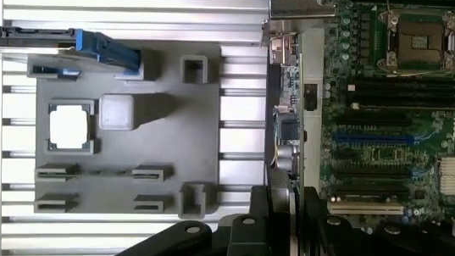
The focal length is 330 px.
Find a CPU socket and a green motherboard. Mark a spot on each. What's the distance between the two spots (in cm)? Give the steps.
CPU socket: pixel (424, 36), depth ~ 39.3 cm
Green motherboard: pixel (425, 114), depth ~ 39.6 cm
Offset across the image ~ 9.3 cm
Depth offset = 39.6 - 39.3 = 0.3 cm
Total distance = sqrt(offset across the image**2 + depth offset**2) = sqrt(9.3**2 + 0.3**2) = 9.3 cm
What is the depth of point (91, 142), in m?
0.387
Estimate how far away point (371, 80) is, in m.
0.390
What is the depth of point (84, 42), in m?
0.245
